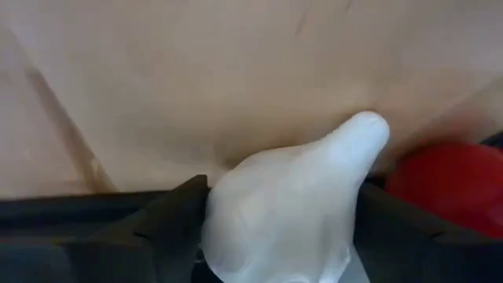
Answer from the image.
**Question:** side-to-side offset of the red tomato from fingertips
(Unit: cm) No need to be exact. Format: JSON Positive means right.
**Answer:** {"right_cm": 7}

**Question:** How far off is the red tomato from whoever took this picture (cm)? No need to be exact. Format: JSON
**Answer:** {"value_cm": 10}

